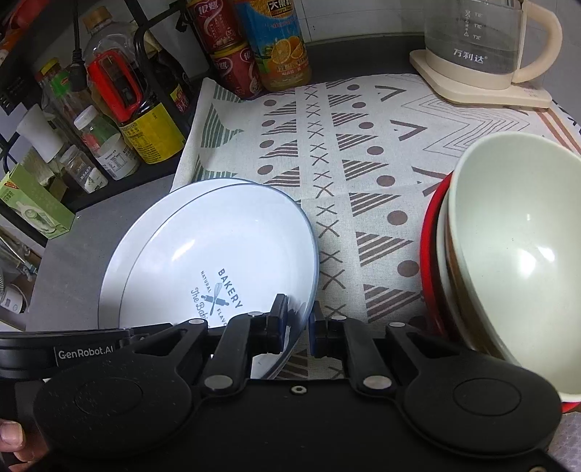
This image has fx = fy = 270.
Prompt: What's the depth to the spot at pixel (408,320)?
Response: 7.2 inches

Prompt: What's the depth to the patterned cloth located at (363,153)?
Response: 10.8 inches

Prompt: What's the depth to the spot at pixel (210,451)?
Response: 1.4 inches

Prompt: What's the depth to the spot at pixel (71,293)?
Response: 11.3 inches

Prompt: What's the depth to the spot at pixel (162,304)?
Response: 7.6 inches

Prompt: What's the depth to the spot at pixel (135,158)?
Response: 14.0 inches

